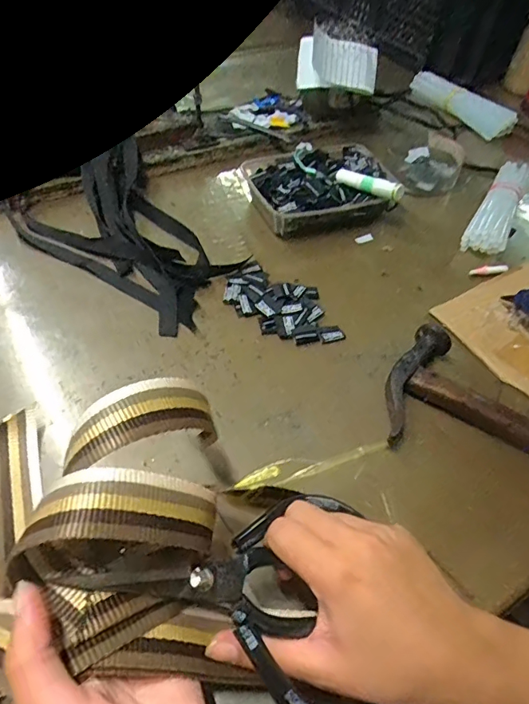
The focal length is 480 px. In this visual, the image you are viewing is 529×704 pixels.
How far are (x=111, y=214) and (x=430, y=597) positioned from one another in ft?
1.557

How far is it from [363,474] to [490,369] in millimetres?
171

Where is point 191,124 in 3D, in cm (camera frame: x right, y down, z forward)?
(-9.4, -29.6, 62.7)

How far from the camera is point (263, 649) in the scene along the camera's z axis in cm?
23.5

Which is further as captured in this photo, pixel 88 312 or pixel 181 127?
pixel 181 127

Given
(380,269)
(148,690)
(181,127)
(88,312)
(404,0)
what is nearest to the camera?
(148,690)

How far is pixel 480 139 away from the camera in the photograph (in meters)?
0.741

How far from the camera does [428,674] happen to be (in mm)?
226

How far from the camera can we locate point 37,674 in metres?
0.178

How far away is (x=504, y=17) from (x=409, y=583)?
38.66 inches

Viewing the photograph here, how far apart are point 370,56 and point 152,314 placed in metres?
0.474

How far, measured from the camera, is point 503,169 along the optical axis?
2.114ft

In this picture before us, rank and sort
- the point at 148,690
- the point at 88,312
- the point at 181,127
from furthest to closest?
the point at 181,127 → the point at 88,312 → the point at 148,690

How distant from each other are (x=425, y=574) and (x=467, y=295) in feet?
1.087

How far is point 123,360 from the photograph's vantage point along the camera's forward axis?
423 mm

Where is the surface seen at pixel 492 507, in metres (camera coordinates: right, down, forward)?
(0.176, 0.120, 0.369)

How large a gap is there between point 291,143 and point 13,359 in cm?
45.1

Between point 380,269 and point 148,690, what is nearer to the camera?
point 148,690

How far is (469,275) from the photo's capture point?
52.2 centimetres

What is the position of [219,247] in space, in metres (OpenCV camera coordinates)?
(-0.049, -0.115, 0.530)

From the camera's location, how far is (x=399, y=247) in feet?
1.794

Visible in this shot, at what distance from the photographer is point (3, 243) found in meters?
0.502

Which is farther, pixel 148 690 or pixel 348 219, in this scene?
pixel 348 219
